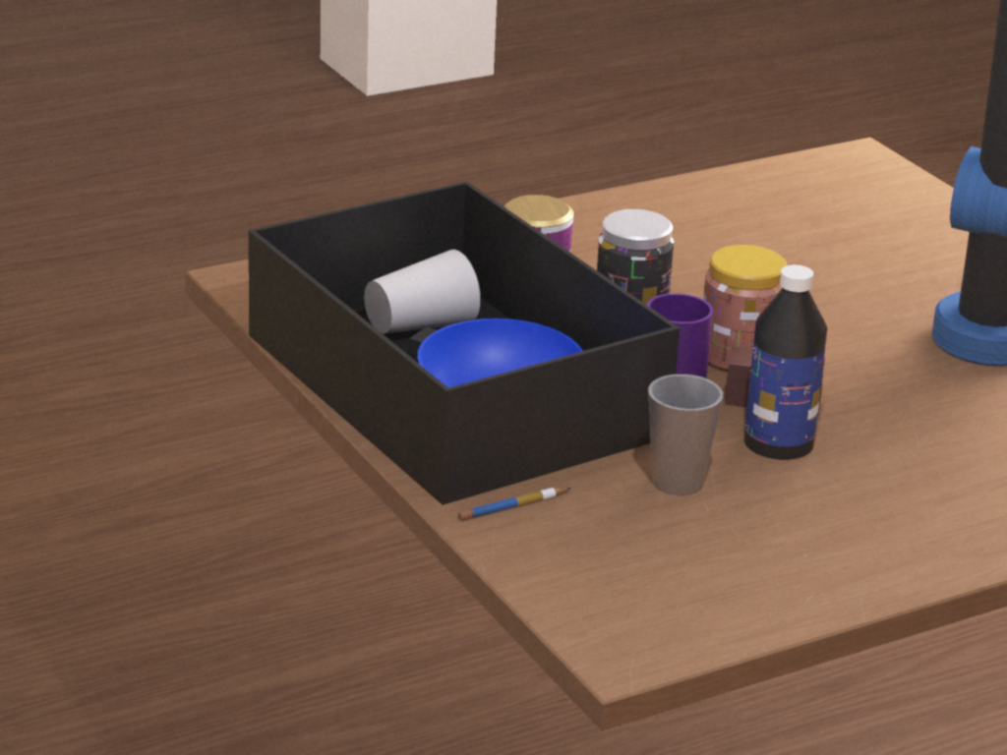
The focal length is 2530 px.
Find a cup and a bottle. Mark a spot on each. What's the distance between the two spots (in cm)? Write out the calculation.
Cup: pixel (424, 295), depth ~ 257.2 cm
Bottle: pixel (786, 371), depth ~ 238.3 cm
Offset in the image plane ~ 35.5 cm
Depth offset = 257.2 - 238.3 = 18.9 cm
Straight-line distance = sqrt(offset in the image plane**2 + depth offset**2) = sqrt(35.5**2 + 18.9**2) = 40.2 cm
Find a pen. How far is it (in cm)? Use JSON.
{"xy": [510, 503], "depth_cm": 232.4}
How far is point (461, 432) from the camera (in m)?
2.303
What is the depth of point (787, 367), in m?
2.381
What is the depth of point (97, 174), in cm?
482.2
